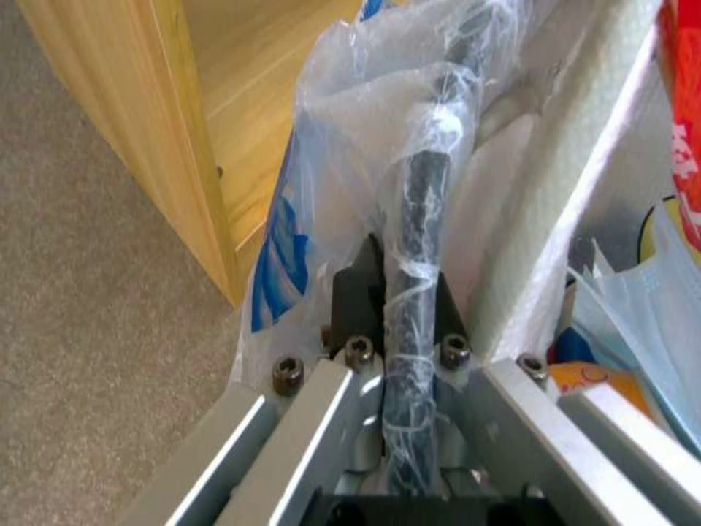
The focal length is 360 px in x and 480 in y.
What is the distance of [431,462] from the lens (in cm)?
9.3

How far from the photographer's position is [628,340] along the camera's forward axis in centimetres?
17.4

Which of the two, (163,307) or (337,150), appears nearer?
(337,150)

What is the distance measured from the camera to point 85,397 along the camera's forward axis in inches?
14.42

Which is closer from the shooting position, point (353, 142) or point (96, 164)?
point (353, 142)

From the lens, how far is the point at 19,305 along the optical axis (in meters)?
0.39

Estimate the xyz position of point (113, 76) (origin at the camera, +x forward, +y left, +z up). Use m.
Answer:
(0.298, 0.198, 0.117)

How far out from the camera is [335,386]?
0.280 feet

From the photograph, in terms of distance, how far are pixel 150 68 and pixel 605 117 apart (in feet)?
0.81

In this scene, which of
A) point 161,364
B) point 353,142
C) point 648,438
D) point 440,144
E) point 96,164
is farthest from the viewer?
point 96,164

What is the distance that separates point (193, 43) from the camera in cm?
44.5

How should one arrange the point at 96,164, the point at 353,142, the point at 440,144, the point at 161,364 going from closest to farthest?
1. the point at 440,144
2. the point at 353,142
3. the point at 161,364
4. the point at 96,164

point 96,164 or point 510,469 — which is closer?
point 510,469

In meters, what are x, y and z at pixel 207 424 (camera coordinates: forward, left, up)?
(0.078, 0.031, -0.026)

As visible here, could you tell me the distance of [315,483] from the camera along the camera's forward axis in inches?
2.89

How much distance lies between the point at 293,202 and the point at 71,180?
45.8 centimetres

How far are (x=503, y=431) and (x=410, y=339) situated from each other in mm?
27

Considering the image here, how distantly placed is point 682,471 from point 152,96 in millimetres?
300

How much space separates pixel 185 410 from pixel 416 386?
1.156 ft

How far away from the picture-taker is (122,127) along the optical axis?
0.37m

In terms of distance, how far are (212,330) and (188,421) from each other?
77mm

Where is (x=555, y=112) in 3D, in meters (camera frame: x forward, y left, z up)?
(0.104, -0.060, 0.033)

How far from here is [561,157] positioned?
10.5cm
